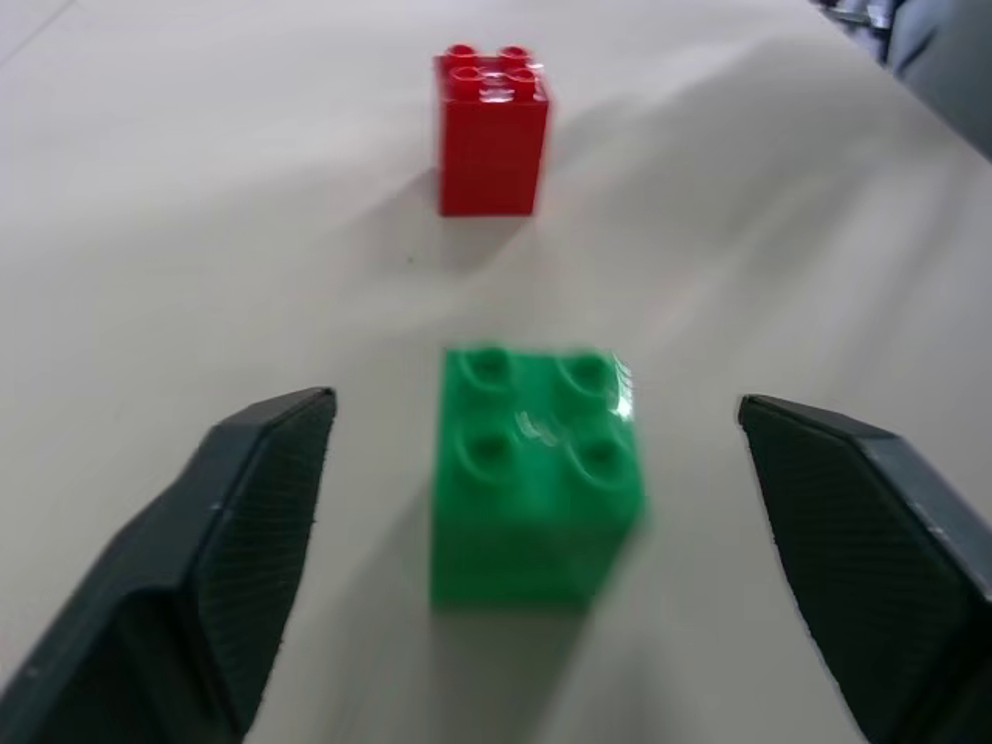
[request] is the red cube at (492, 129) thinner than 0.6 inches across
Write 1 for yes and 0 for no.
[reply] 0
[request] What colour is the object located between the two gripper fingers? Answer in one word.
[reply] Green
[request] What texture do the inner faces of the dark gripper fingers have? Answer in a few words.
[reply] Fine ridges
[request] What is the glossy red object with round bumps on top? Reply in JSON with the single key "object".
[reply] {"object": "toy building block"}
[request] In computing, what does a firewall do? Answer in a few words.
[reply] Filters network traffic
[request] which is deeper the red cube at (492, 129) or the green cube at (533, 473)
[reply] The red cube.
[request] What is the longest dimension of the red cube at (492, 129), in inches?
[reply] 1.9 inches.
